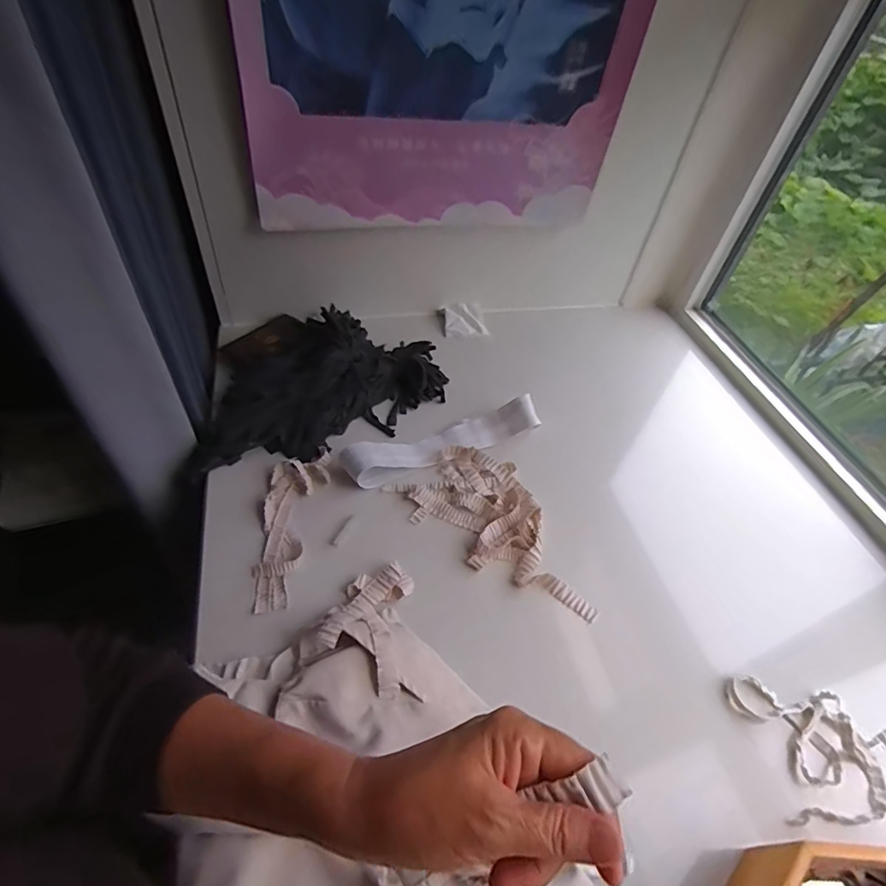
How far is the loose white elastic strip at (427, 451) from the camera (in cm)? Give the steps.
Edges: (345, 472), (537, 416)
Real span ≈ 27.9 cm
Span in pixels = √((537 − 345)² + (472 − 416)²) = 200 px
Focal length ≈ 500 px
Depth = focal length × real span / span in pixels = 500 × 27.9 / 200 = 69.8 cm
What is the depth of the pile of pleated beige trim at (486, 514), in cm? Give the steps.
Edges: (415, 484), (590, 623)
Real span ≈ 28.1 cm
Span in pixels = √((590 − 415)² + (623 − 484)²) = 223 px
Depth = focal length × real span / span in pixels = 500 × 28.1 / 223 = 63.0 cm
